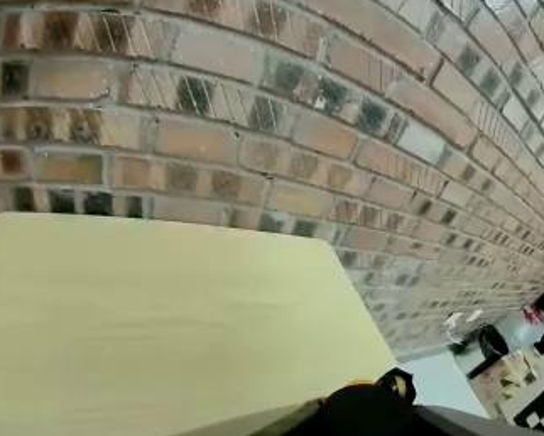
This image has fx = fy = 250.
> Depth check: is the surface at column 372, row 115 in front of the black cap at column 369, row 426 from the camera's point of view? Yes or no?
no
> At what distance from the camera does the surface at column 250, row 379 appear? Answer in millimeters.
245 mm
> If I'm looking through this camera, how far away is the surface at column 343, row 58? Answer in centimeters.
35.5 cm
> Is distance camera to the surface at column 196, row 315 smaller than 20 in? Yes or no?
yes
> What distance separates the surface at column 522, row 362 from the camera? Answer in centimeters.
86.0 cm
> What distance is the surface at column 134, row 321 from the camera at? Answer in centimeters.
27.9 cm
